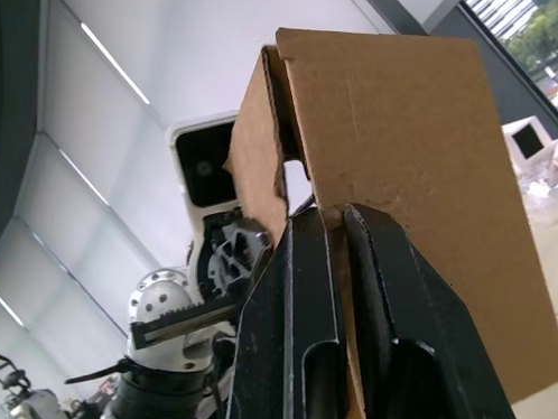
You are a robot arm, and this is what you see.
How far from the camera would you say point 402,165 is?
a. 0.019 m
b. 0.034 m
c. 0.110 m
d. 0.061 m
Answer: c. 0.110 m
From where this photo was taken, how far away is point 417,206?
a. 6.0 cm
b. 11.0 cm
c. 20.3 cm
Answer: b. 11.0 cm
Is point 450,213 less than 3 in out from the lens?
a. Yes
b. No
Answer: b. No
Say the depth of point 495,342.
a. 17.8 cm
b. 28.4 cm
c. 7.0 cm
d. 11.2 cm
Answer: d. 11.2 cm
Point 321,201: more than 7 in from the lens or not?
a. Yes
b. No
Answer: b. No
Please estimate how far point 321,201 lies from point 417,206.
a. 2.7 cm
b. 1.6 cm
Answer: a. 2.7 cm
